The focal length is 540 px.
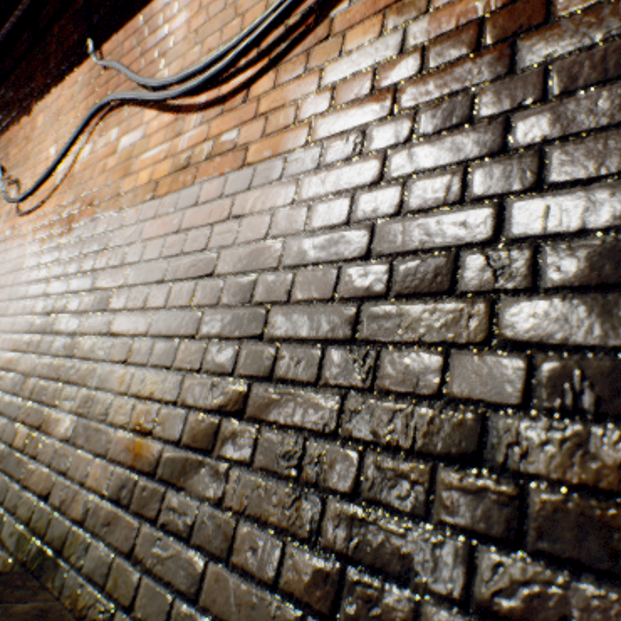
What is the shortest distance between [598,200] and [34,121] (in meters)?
4.46

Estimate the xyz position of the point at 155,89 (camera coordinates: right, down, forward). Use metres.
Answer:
(-0.75, -1.08, 2.52)

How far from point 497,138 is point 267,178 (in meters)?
0.77

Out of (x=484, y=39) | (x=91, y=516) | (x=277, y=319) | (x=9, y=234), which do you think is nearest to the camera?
(x=484, y=39)

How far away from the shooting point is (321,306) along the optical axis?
124 cm

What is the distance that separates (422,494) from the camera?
92 centimetres

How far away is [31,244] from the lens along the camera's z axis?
3358 millimetres

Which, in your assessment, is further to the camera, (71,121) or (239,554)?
(71,121)

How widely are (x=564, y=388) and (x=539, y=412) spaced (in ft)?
0.17

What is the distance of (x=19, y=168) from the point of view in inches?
169

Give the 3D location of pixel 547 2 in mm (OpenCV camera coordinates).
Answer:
(481, -621, 972)

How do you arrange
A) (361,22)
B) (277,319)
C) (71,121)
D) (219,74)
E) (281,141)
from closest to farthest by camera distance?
1. (277,319)
2. (361,22)
3. (281,141)
4. (219,74)
5. (71,121)

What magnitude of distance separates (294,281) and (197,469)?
51cm

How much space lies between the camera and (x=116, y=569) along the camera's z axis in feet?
4.98

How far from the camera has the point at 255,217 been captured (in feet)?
5.10

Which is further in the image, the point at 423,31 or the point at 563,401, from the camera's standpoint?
the point at 423,31

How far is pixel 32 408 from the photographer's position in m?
2.36

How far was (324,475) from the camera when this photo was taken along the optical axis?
3.57ft

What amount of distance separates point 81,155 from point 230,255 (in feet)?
6.77

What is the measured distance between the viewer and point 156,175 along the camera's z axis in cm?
222

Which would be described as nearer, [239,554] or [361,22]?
[239,554]

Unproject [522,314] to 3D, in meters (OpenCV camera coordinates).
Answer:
(0.35, 0.00, 0.87)

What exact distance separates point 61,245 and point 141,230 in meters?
0.97
